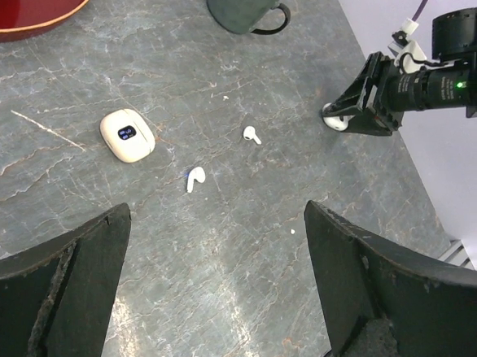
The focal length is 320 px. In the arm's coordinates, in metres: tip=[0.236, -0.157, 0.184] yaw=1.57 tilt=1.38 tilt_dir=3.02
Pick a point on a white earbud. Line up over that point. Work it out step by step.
White earbud: at (197, 173)
Where the gripper would land: (112, 266)
Error right in the picture ≈ 0.077 m
Error up in the picture ≈ 0.107 m
Picture right, in the arm's axes = (cos(yaw), sin(yaw)) = (cos(1.57), sin(1.57)) = (0.001, 1.000)
Picture up, in the arm's axes = (-sin(yaw), cos(yaw)) = (-1.000, 0.001)
Move = error right × picture right + error up × picture up = 0.077 × (0.001, 1.000) + 0.107 × (-1.000, 0.001) = (-0.107, 0.077) m
Goal = tip + move = (0.236, -0.157) + (-0.107, 0.077) = (0.129, -0.080) m
Distance to move = √((-0.107)² + 0.077²) = 0.132 m
Lined up before the move (within 0.02 m)? 0.132 ≥ 0.02, so no
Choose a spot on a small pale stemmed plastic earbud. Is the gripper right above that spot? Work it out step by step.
Small pale stemmed plastic earbud: at (250, 132)
Where the gripper would land: (112, 266)
Error right in the picture ≈ 0.154 m
Error up in the picture ≈ 0.188 m
Picture right, in the arm's axes = (cos(yaw), sin(yaw)) = (cos(1.57), sin(1.57)) = (0.001, 1.000)
Picture up, in the arm's axes = (-sin(yaw), cos(yaw)) = (-1.000, 0.001)
Move = error right × picture right + error up × picture up = 0.154 × (0.001, 1.000) + 0.188 × (-1.000, 0.001) = (-0.188, 0.154) m
Goal = tip + move = (0.236, -0.157) + (-0.188, 0.154) = (0.048, -0.003) m
Distance to move = √((-0.188)² + 0.154²) = 0.243 m
Lined up (within 0.02 m)? 0.243 ≥ 0.02, so no
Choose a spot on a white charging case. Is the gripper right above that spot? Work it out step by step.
White charging case: at (127, 134)
Where the gripper would land: (112, 266)
Error right in the picture ≈ -0.010 m (as if seen from straight overhead; perspective puts the point's pixel right of the landing spot)
Error up in the picture ≈ 0.119 m
Picture right, in the arm's axes = (cos(yaw), sin(yaw)) = (cos(1.57), sin(1.57)) = (0.001, 1.000)
Picture up, in the arm's axes = (-sin(yaw), cos(yaw)) = (-1.000, 0.001)
Move = error right × picture right + error up × picture up = -0.010 × (0.001, 1.000) + 0.119 × (-1.000, 0.001) = (-0.119, -0.010) m
Goal = tip + move = (0.236, -0.157) + (-0.119, -0.010) = (0.117, -0.167) m
Distance to move = √((-0.119)² + (-0.010)²) = 0.119 m
Lined up (within 0.02 m)? 0.119 ≥ 0.02, so no
